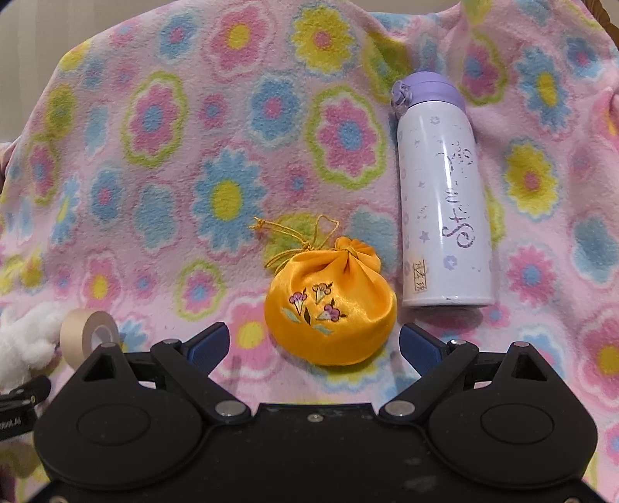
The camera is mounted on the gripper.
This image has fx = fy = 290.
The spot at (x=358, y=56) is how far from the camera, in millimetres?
194 millimetres
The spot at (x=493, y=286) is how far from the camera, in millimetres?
156 millimetres
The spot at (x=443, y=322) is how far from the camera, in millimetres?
183 millimetres
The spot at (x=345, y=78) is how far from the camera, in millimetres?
196 millimetres
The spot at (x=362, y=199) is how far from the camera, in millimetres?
211 millimetres
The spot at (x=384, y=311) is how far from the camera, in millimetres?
158 millimetres
